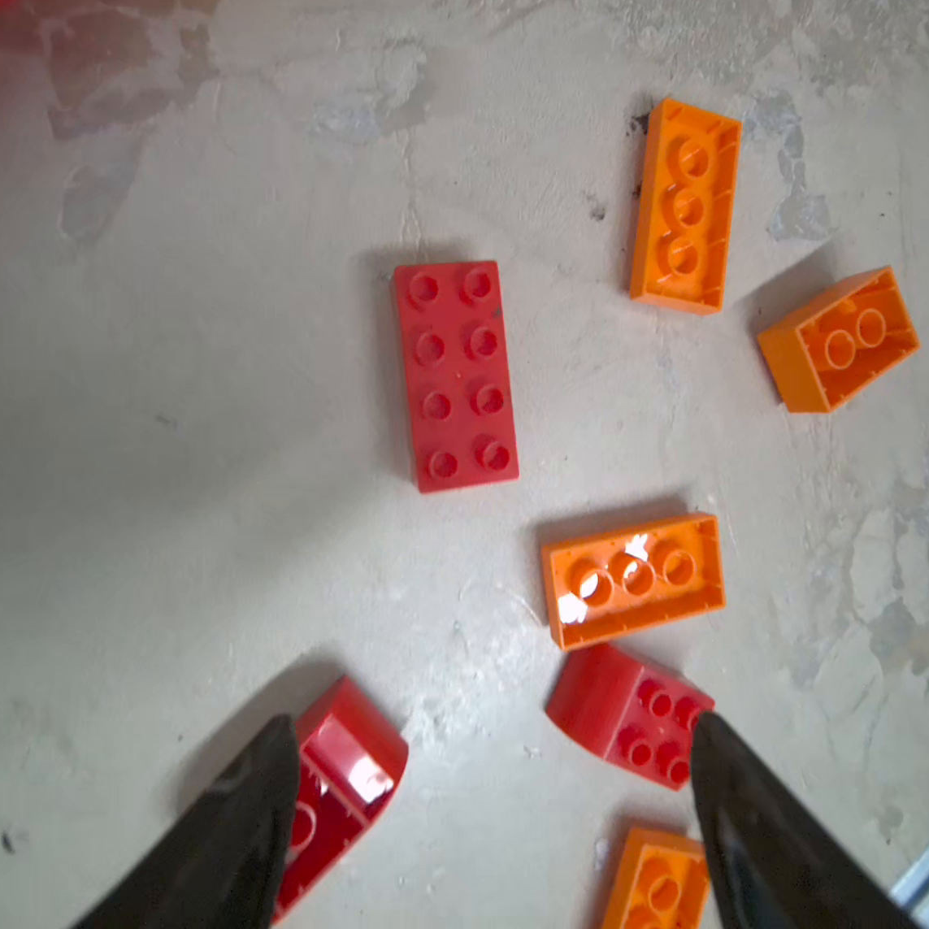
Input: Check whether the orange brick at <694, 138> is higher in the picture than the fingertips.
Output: Yep
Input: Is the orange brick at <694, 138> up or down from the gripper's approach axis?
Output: Up
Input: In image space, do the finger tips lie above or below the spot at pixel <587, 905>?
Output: Above
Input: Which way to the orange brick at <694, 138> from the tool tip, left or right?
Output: Right
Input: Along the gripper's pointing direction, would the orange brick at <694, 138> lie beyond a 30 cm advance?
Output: Nope
